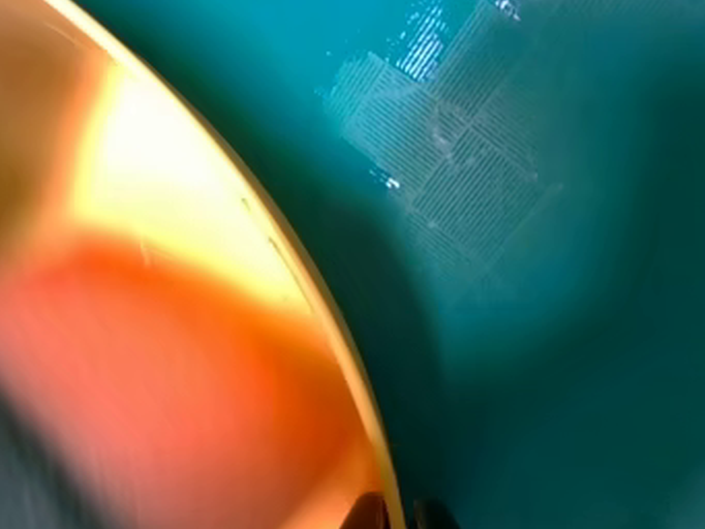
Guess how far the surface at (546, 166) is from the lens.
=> Approximately 0.082 m
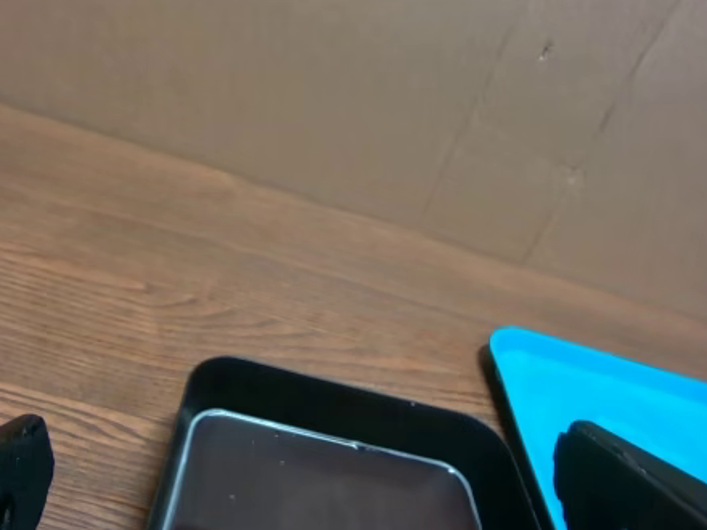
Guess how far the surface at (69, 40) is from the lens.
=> Approximately 0.507 m
